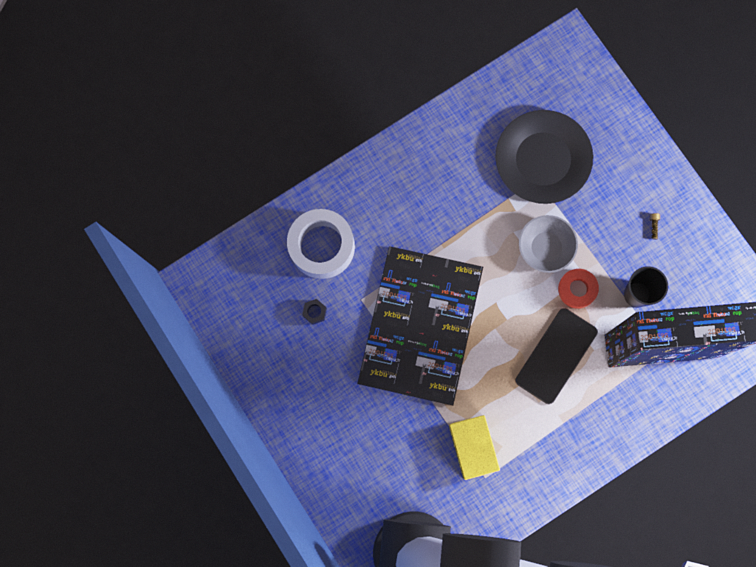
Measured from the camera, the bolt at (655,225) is 2.0 meters away.
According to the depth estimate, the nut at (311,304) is 1.9 meters from the camera.
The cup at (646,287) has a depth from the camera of 1.9 meters.
